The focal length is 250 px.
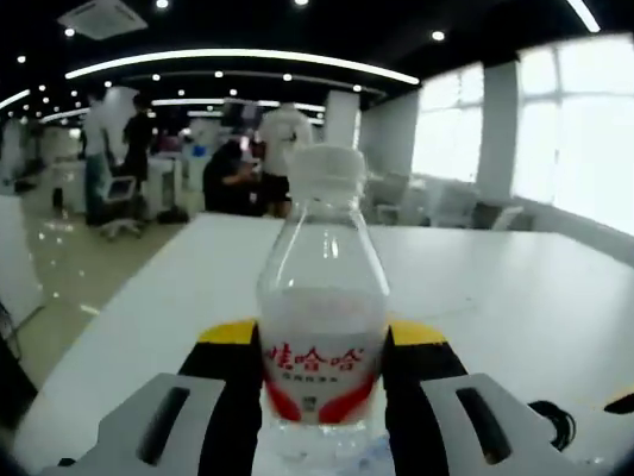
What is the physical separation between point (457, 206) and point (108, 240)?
369.5 centimetres

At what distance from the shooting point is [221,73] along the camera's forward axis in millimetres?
3750

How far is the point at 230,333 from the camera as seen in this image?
0.302 ft

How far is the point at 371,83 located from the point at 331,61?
1.73 meters

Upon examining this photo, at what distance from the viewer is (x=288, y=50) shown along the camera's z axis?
10.126 feet

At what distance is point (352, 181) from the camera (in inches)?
3.53

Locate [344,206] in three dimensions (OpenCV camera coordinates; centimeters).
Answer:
(1.0, -1.1, 9.0)

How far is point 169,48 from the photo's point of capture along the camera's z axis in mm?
2507

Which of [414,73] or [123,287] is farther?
[414,73]

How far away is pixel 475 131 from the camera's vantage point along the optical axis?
2.62m

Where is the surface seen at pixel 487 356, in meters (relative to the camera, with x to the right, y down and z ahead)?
(0.263, 0.194, 0.298)

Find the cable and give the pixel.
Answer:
[563,425]

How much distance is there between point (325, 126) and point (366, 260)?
17.801 feet

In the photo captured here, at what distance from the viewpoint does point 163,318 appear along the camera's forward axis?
323 mm

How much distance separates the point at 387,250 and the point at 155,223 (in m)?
3.19

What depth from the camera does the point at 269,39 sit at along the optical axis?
280.5cm

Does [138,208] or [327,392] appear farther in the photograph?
[138,208]

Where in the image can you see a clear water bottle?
(322, 327)

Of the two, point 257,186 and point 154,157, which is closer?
point 257,186
